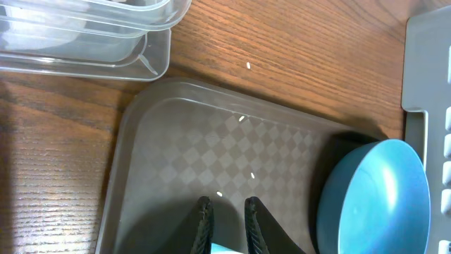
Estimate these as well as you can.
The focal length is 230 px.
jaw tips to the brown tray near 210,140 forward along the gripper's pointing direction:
11 centimeters
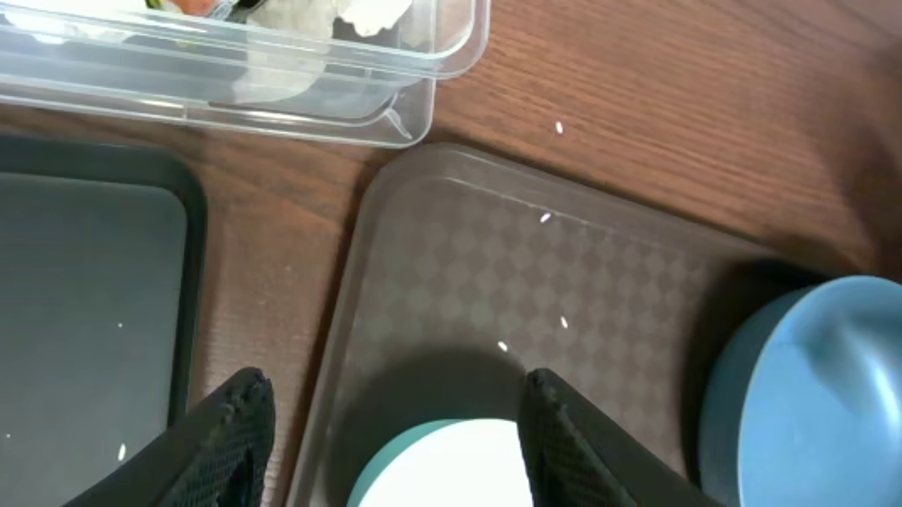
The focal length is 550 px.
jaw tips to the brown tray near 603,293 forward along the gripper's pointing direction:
19 centimeters
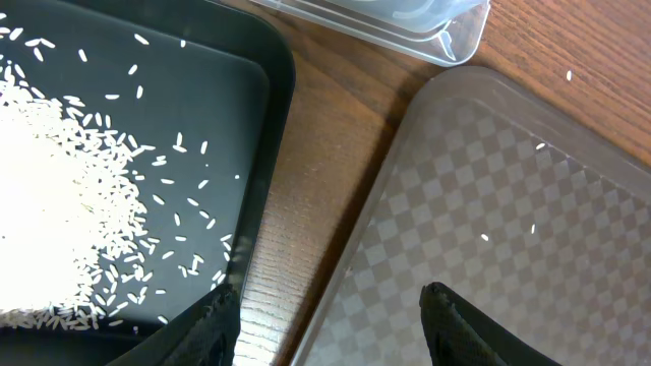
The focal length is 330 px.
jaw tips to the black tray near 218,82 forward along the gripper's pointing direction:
11 centimeters
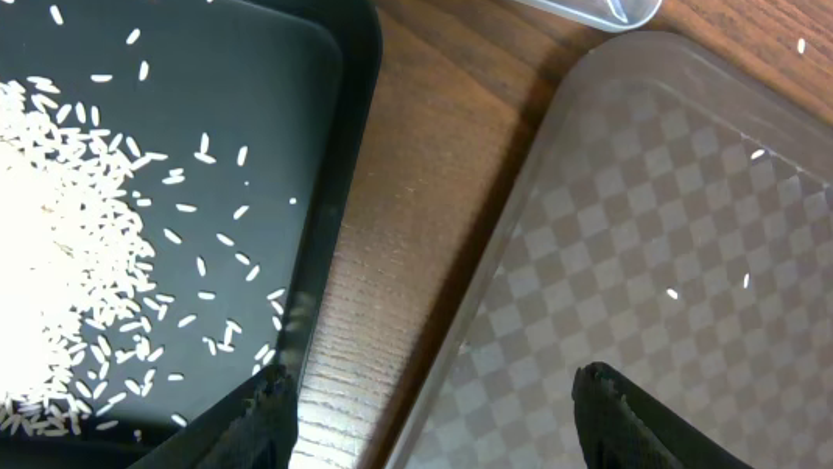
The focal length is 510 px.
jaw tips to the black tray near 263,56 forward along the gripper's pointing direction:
11 centimeters
